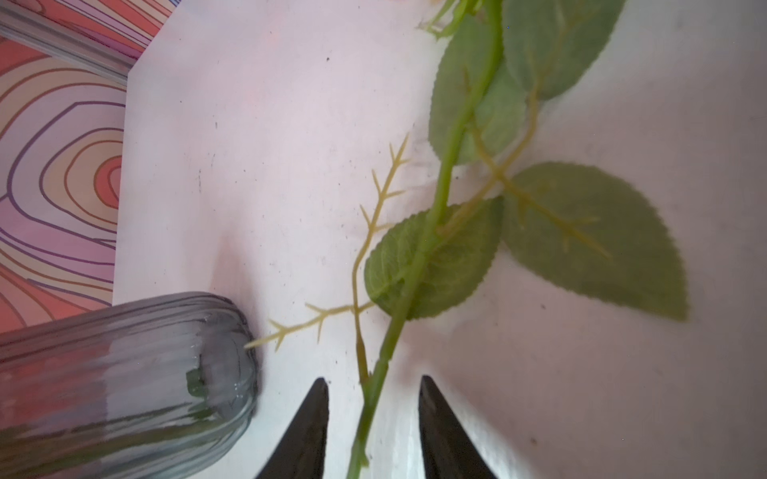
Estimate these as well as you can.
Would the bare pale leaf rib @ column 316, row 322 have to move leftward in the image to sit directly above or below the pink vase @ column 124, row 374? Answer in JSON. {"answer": "yes"}
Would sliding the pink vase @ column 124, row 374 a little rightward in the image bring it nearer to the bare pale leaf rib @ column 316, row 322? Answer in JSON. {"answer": "yes"}
